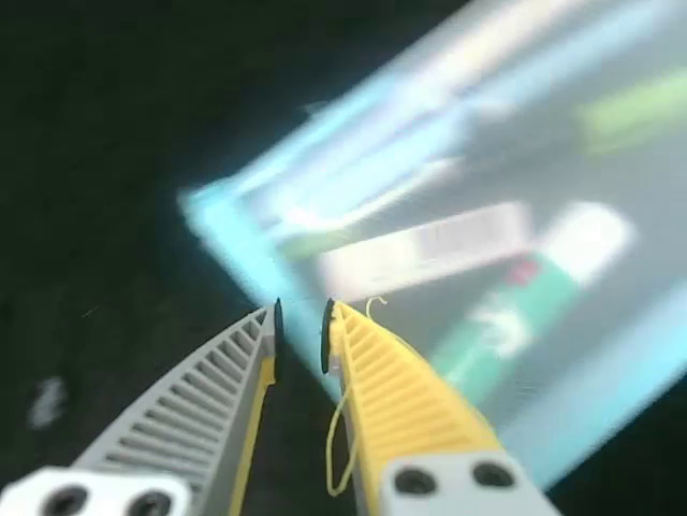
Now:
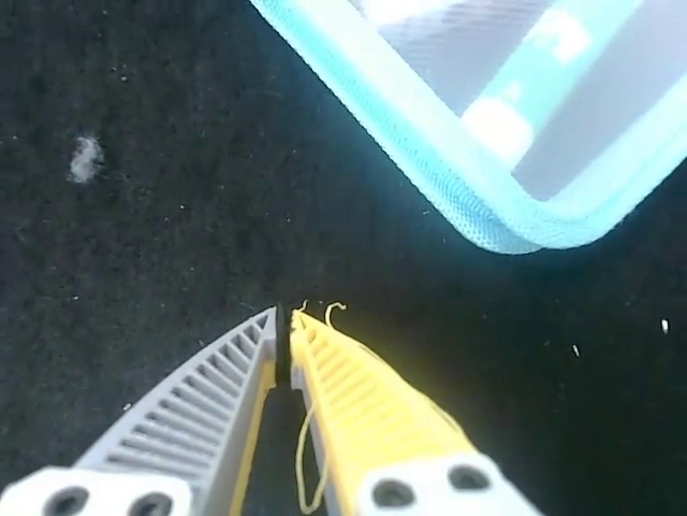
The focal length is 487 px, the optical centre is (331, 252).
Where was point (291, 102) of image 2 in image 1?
hidden
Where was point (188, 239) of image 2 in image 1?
hidden
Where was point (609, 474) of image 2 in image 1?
out of view
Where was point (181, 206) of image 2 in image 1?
hidden
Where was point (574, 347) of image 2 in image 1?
out of view
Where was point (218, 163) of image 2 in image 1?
hidden
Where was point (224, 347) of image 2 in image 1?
on the gripper
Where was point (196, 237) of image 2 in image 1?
hidden
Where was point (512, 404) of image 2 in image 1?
out of view
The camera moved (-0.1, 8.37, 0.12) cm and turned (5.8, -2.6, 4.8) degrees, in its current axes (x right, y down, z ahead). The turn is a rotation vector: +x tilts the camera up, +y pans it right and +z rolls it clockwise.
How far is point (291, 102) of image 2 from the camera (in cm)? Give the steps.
Same point in image 1: hidden, so can't triangulate
Depth by eye ≈ 15.2 cm
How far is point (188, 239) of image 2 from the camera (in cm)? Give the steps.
Same point in image 1: hidden, so can't triangulate
Depth by eye ≈ 14.6 cm
